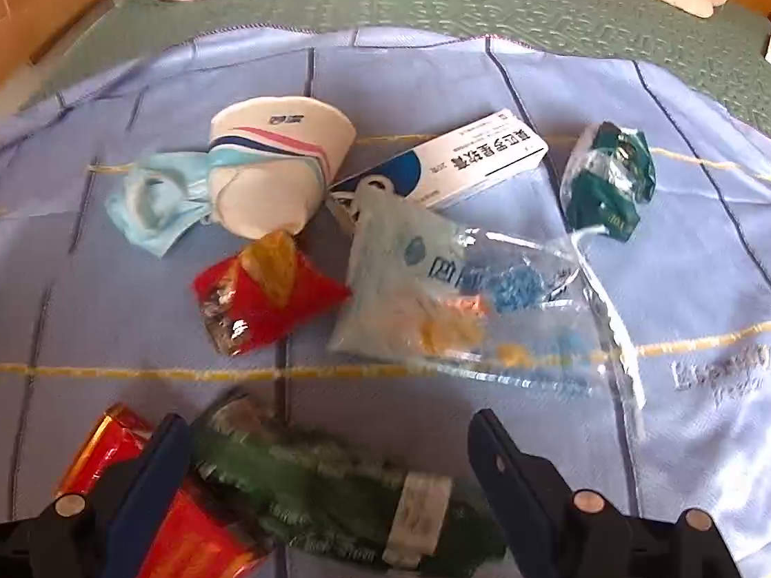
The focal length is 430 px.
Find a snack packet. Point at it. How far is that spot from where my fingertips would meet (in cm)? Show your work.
Where the fingertips would meet: pixel (335, 424), depth ≈ 12.9 cm
Snack packet: pixel (263, 292), depth ≈ 18.6 cm
Forward = object depth - fingertip depth = 18.6 - 12.9 = 5.7 cm
Right of the fingertips ≈ -3.1 cm
Down from the fingertips ≈ -4.3 cm
Distance = √(forward² + right² + down²) = √(5.7² + (-3.1)² + (-4.3)²) = 7.8 cm
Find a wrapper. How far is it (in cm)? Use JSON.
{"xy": [338, 507], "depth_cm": 13.7}
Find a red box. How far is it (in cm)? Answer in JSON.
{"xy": [178, 555], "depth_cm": 13.5}
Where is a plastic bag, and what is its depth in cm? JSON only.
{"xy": [447, 286], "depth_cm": 19.9}
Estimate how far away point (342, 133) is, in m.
0.237
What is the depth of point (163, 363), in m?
0.209
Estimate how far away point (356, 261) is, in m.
0.195
